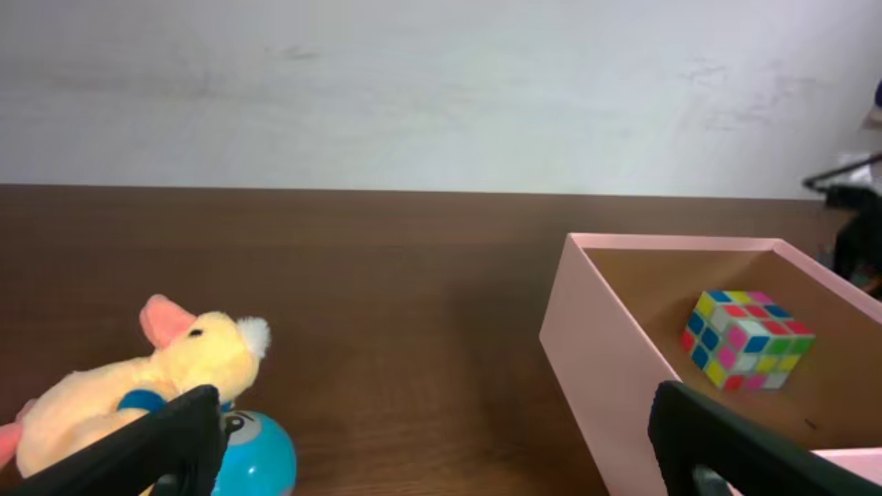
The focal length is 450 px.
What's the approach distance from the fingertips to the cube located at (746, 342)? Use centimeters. about 19.5 cm
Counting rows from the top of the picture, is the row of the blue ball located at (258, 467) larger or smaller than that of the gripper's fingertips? larger
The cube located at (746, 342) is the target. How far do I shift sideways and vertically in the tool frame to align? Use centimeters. 22.6 cm right, then 13.5 cm down
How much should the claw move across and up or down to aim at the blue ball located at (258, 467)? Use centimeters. 8.6 cm left, then 11.2 cm down
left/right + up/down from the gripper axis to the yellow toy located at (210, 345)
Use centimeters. 12.4 cm left, then 7.9 cm down
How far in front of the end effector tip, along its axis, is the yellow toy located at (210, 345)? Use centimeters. about 12.0 cm
